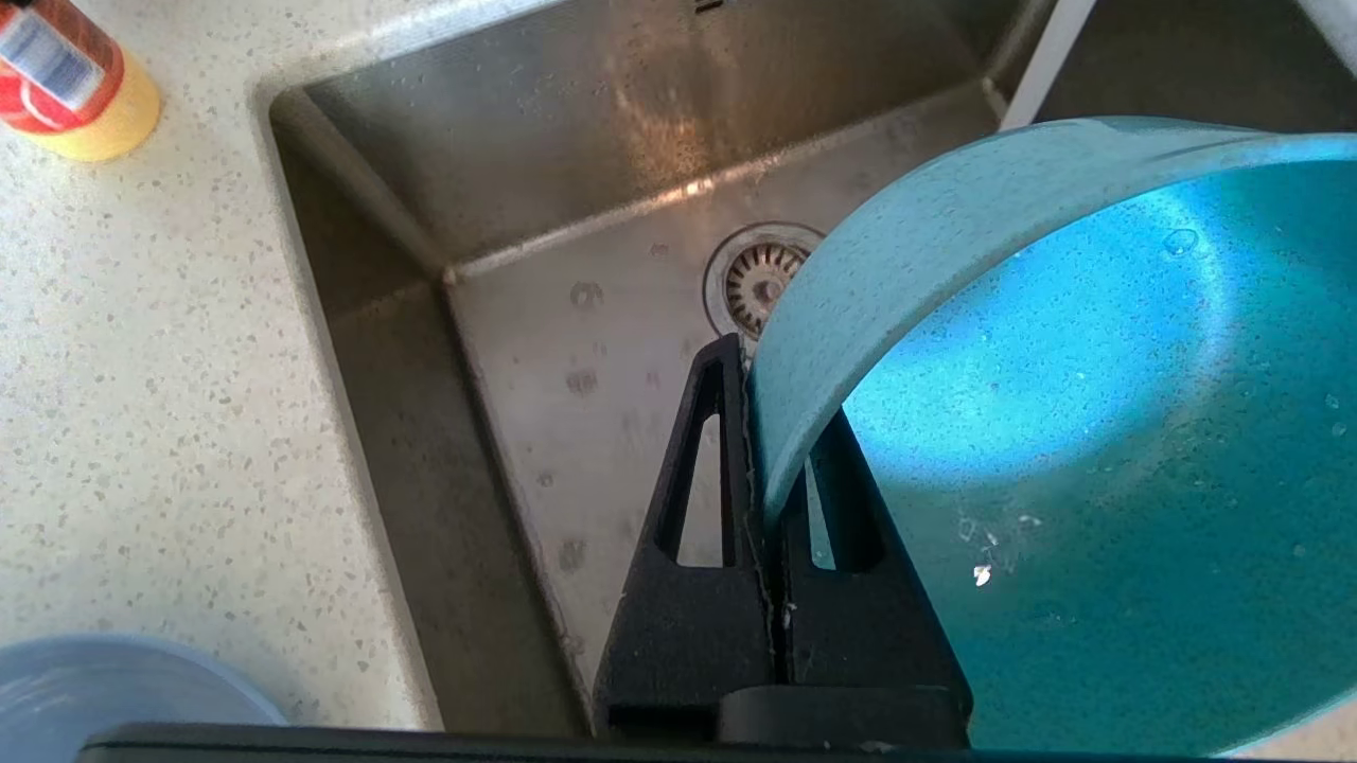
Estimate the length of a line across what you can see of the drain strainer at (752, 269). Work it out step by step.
Real size ≈ 9.6 cm
Edge pixels: (715, 328), (783, 223)
Apparent size = √((783 − 715)² + (328 − 223)²) = 125 px
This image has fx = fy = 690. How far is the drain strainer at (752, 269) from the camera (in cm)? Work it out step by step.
Distance = focal length × real size ÷ apparent size = 690 × 9.6 ÷ 125 = 53.0 cm
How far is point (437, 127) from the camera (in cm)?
35.5
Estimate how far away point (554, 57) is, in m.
0.341
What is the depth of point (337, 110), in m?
0.327
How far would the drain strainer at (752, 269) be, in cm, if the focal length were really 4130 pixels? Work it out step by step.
Distance = focal length × real size ÷ apparent size = 4130 × 9.6 ÷ 125 = 317.2 cm
